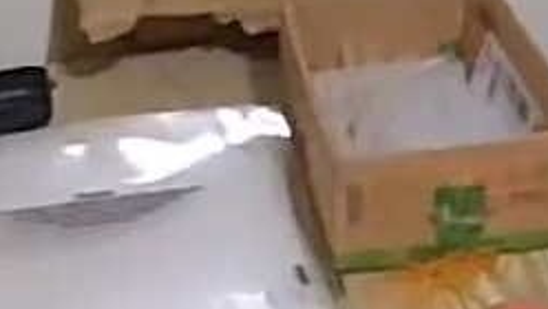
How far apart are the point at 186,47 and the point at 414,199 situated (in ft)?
0.845

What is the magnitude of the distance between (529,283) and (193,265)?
6.56 inches

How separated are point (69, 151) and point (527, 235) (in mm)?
262

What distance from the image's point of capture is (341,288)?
2.245ft

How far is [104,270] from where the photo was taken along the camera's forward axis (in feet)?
2.257

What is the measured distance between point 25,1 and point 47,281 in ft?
0.811

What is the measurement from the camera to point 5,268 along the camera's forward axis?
0.691m

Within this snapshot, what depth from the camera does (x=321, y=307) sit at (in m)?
0.670

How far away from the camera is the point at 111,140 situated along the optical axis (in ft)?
2.588

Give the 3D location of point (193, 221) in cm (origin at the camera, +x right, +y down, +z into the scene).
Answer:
(-4.2, 3.5, 71.1)

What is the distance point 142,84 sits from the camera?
33.42 inches

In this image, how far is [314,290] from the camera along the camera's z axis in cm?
67.8

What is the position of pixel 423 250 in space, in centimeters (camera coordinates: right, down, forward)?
(7.4, 4.8, 69.2)

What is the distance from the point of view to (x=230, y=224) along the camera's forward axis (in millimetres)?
709

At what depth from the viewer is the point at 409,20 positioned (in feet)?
2.702

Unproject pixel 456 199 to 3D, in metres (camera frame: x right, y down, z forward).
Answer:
(0.089, 0.022, 0.680)
